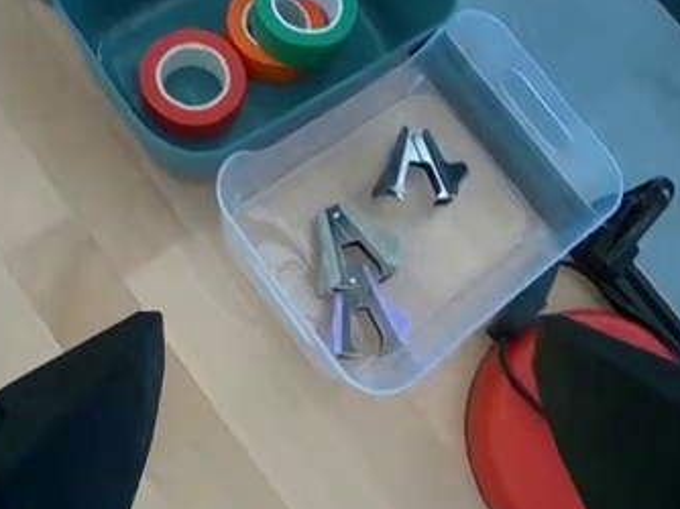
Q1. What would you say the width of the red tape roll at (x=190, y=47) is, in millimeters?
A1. 60 millimeters

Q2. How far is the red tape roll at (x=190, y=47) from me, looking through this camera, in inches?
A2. 15.5 inches

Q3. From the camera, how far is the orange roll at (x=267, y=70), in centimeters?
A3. 40.8 centimeters

